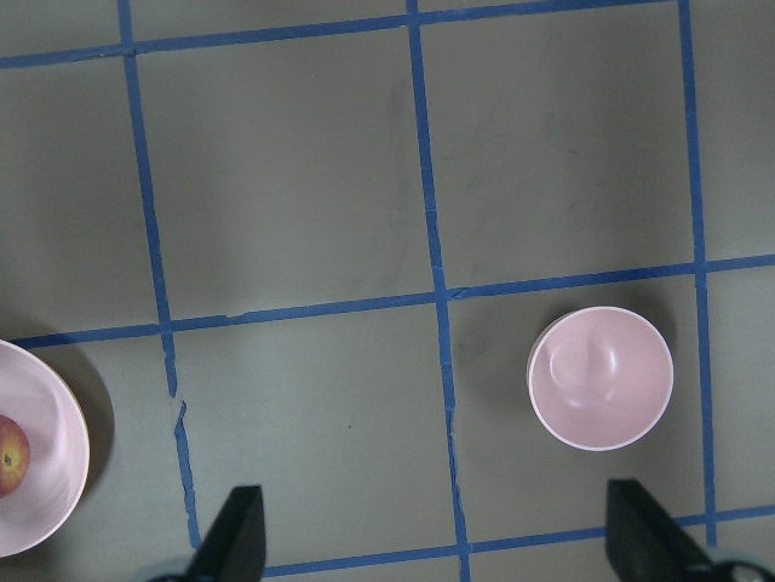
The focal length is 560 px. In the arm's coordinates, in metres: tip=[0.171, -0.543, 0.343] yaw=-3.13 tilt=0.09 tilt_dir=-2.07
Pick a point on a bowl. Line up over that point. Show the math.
Bowl: at (601, 363)
Spot straight below the gripper: (391, 346)
Error right in the image ≈ 0.190 m
Error up in the image ≈ -0.021 m
Image right, in the arm's axes = (cos(yaw), sin(yaw)) = (cos(-3.13), sin(-3.13)) = (-1.000, -0.012)
Image up, in the arm's axes = (-sin(yaw), cos(yaw)) = (0.012, -1.000)
Move = error right × image right + error up × image up = 0.190 × (-1.000, -0.012) + (-0.021) × (0.012, -1.000) = (-0.190, 0.019) m
New position = tip + move = (0.171, -0.543) + (-0.190, 0.019) = (-0.019, -0.524) m
Distance to move = √((-0.190)² + 0.019²) = 0.191 m
Lined up before the move (within 0.02 m)? 0.191 ≥ 0.02, so no
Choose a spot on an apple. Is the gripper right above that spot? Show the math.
Apple: at (15, 445)
Spot straight below the gripper: (391, 346)
Error right in the image ≈ -0.317 m
Error up in the image ≈ -0.069 m
Image right, in the arm's axes = (cos(yaw), sin(yaw)) = (cos(-3.13), sin(-3.13)) = (-1.000, -0.012)
Image up, in the arm's axes = (-sin(yaw), cos(yaw)) = (0.012, -1.000)
Move = error right × image right + error up × image up = -0.317 × (-1.000, -0.012) + (-0.069) × (0.012, -1.000) = (0.316, 0.073) m
New position = tip + move = (0.171, -0.543) + (0.316, 0.073) = (0.487, -0.470) m
Distance to move = √(0.316² + 0.073²) = 0.324 m
Lined up (within 0.02 m)? 0.324 ≥ 0.02, so no
